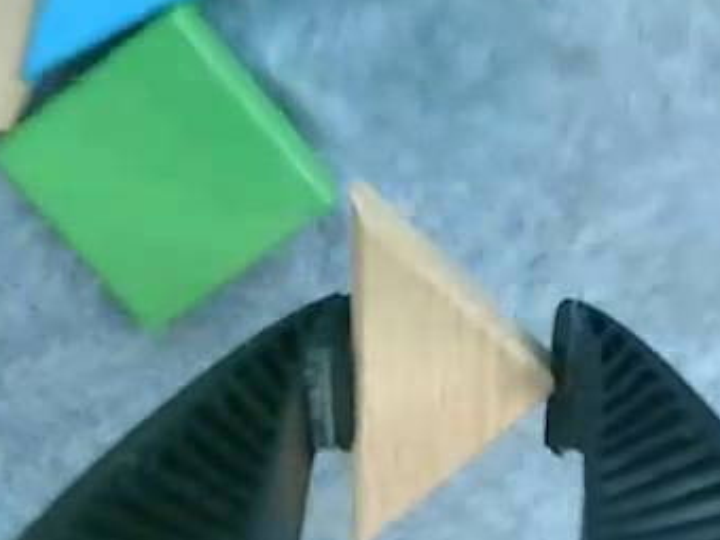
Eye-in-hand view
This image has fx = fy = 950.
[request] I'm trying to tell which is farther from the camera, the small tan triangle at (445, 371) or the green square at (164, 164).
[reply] green square
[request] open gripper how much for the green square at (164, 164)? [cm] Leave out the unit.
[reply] 3.6
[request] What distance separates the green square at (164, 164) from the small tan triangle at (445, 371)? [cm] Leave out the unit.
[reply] 5.1
